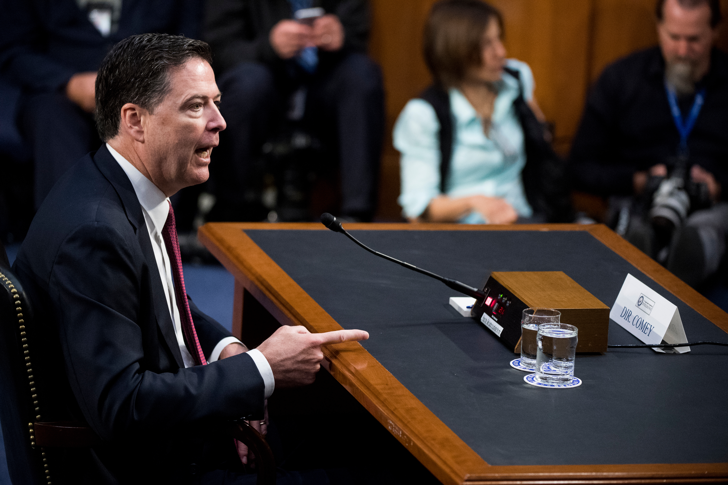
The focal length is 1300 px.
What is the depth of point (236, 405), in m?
1.86
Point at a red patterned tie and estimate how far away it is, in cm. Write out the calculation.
Position in the image: (180, 289)
Endpoints: (170, 204), (196, 365)
Span in the image = sqrt((196 - 170)^2 + (365 - 204)^2) = 163 px
True span ≈ 26.3 cm
Distance = focal length * true span / span in the image = 1300 * 26.3 / 163 = 209.8 cm
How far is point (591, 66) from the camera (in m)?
4.59
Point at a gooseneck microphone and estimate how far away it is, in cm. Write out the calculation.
Position in the image: (446, 280)
Endpoints: (321, 219), (483, 299)
Span in the image = sqrt((483 - 321)^2 + (299 - 219)^2) = 181 px
True span ≈ 29.2 cm
Distance = focal length * true span / span in the image = 1300 * 29.2 / 181 = 209.7 cm
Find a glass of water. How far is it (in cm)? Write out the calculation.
Position in the image: (532, 331)
Endpoints: (522, 365), (542, 308)
Span in the image = sqrt((542 - 522)^2 + (365 - 308)^2) = 60 px
True span ≈ 8.8 cm
Distance = focal length * true span / span in the image = 1300 * 8.8 / 60 = 190.7 cm
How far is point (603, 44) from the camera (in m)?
4.55
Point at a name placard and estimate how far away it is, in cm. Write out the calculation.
Position in the image: (648, 316)
Endpoints: (619, 290), (689, 351)
Span in the image = sqrt((689 - 619)^2 + (351 - 290)^2) = 93 px
True span ≈ 14.3 cm
Distance = focal length * true span / span in the image = 1300 * 14.3 / 93 = 199.9 cm
